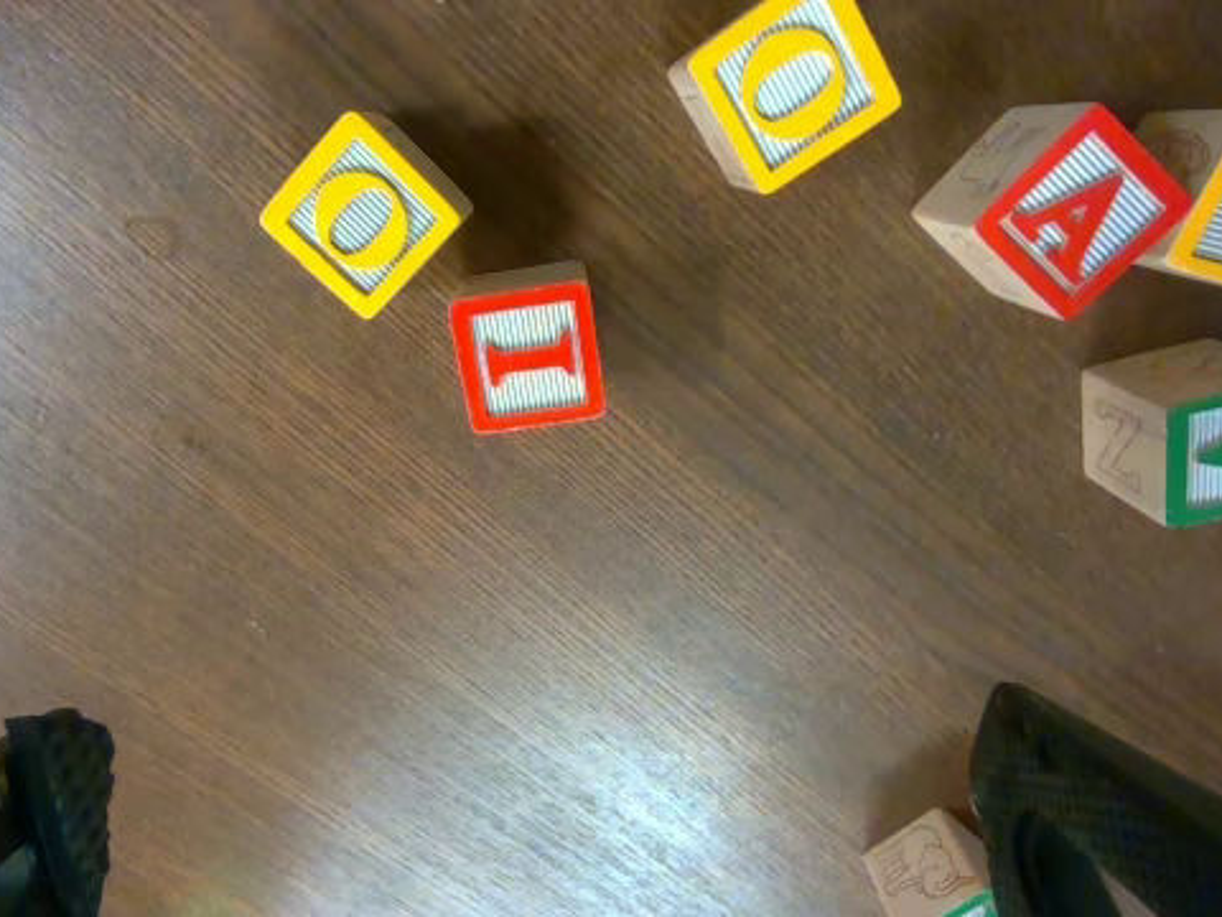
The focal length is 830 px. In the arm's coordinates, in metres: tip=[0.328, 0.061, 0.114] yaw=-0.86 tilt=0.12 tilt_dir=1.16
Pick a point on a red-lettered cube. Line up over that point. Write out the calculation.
Red-lettered cube: at (1055, 202)
Spot straight below the gripper: (539, 427)
Error right in the image: about 0.100 m
Error up in the image: about 0.059 m
Image right, in the arm's axes = (cos(yaw), sin(yaw)) = (cos(-0.86), sin(-0.86)) = (0.652, -0.758)
Image up, in the arm's axes = (-sin(yaw), cos(yaw)) = (0.758, 0.652)
Move = error right * image right + error up * image up = 0.100 * (0.652, -0.758) + 0.059 * (0.758, 0.652) = (0.110, -0.037) m
Goal = tip + move = (0.328, 0.061) + (0.110, -0.037) = (0.438, 0.024) m
Distance to move = sqrt(0.110^2 + (-0.037)^2) = 0.116 m
Lined up to begin with (within 0.02 m)? 0.116 >= 0.02, so no
